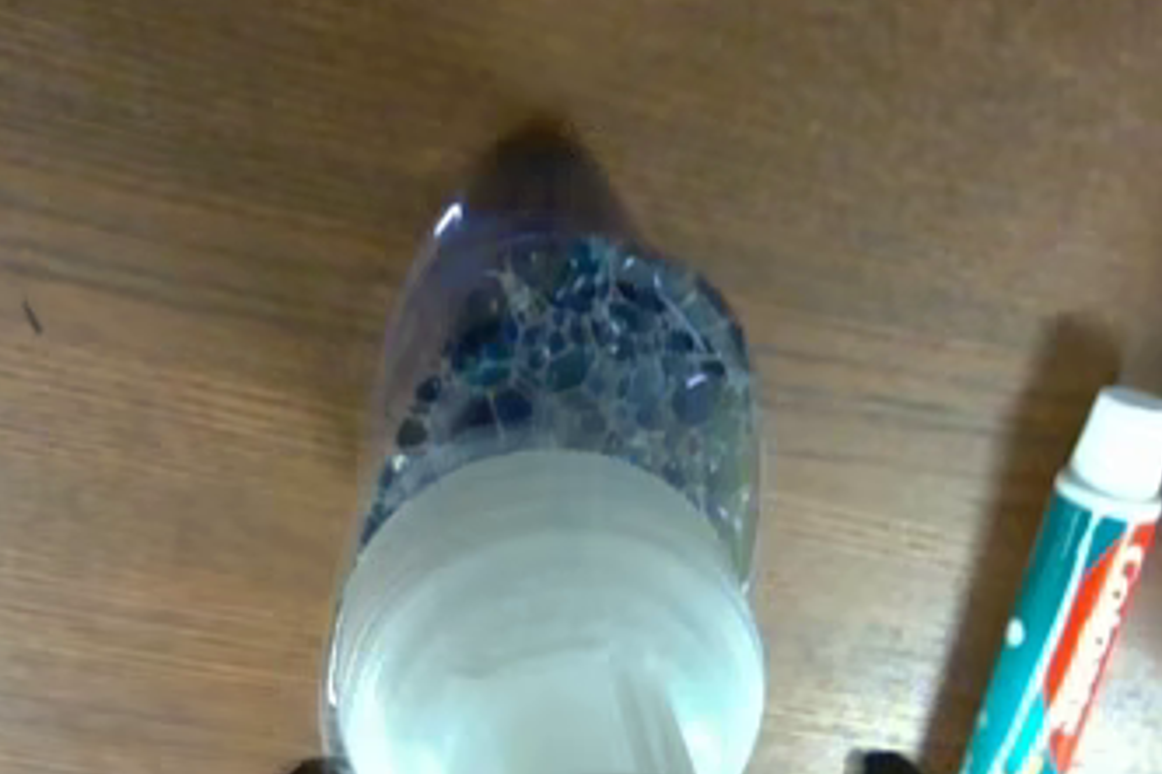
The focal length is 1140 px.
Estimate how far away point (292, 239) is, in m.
0.21
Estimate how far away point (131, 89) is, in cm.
20.0
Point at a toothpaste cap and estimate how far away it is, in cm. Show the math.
Location: (1118, 460)
Opposite edges: (1110, 497), (1136, 391)
Size in the image = sqrt((1136 - 1110)^2 + (497 - 391)^2) = 109 px
Real size ≈ 2.2 cm
Depth = focal length * real size / size in the image = 1140 * 2.2 / 109 = 23.0 cm
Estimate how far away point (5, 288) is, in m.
0.21
